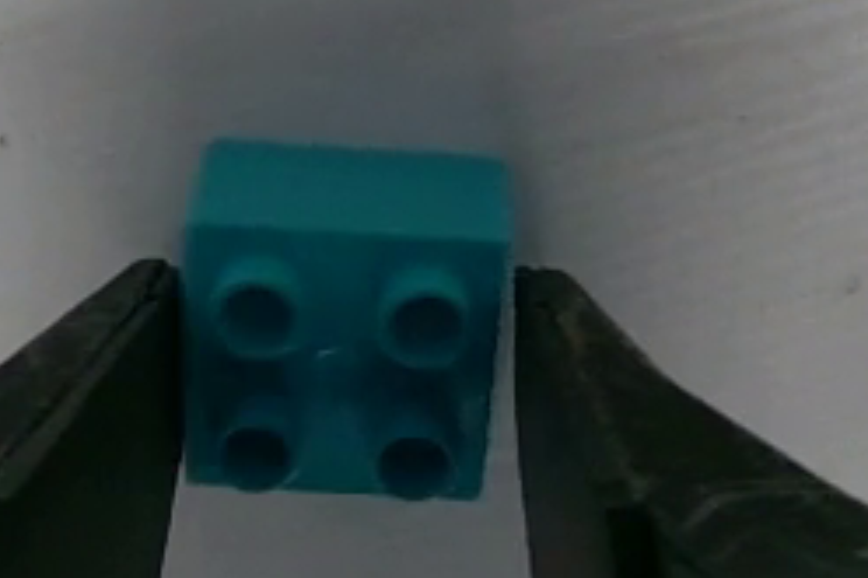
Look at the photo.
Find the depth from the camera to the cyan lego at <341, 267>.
Approx. 13.5 cm.
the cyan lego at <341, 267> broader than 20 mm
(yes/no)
Yes.
